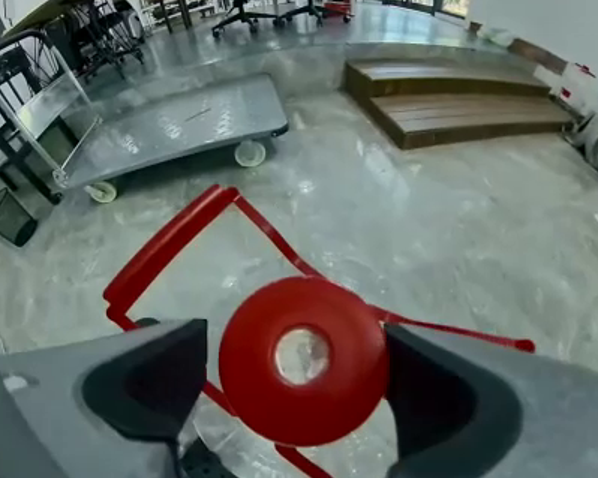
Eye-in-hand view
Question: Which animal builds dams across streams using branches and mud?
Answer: Beaver

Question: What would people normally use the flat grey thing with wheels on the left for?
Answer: Moving heavy loads

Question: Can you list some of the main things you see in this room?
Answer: Platform cart, wooden steps, office chairs, red object

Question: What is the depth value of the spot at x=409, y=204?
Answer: Roughly 74 cm.

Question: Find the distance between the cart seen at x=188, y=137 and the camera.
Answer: Roughly 75 cm.

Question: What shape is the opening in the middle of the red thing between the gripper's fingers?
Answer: Round

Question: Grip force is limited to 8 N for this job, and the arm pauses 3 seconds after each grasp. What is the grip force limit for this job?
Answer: 8 N

